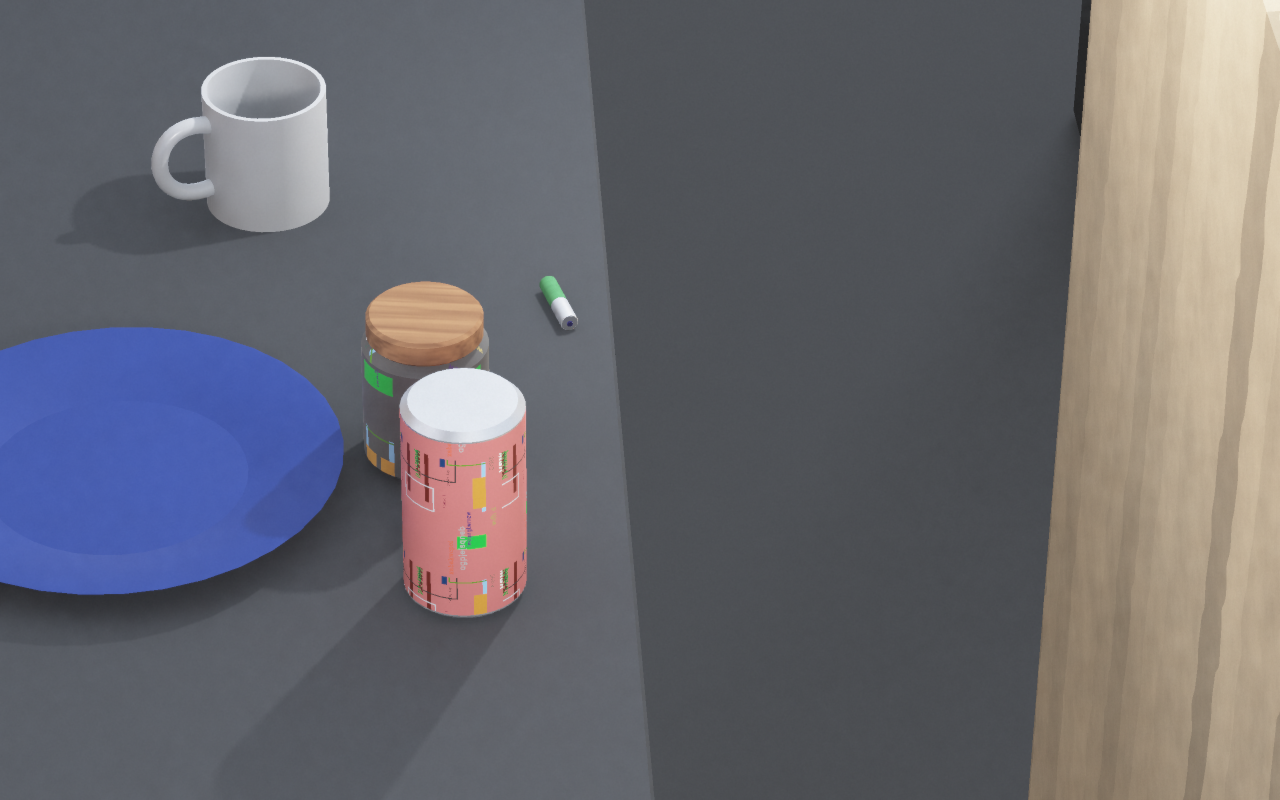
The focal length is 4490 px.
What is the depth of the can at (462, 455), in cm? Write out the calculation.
Actual size ≈ 13.4 cm
Opposite edges: (462, 368), (464, 617)
Size in the image = √((464 − 462)² + (617 − 368)²) = 249 px
Distance from the camera = focal length × actual size ÷ size in the image = 4490 × 13.4 ÷ 249 = 241.6 cm
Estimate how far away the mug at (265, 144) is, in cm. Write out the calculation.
Actual size ≈ 10.3 cm
Opposite edges: (154, 148), (327, 142)
Size in the image = √((327 − 154)² + (148 − 142)²) = 173 px
Distance from the camera = focal length × actual size ÷ size in the image = 4490 × 10.3 ÷ 173 = 267.3 cm
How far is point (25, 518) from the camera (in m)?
2.45
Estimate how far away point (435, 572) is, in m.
2.37
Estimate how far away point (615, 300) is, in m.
4.22
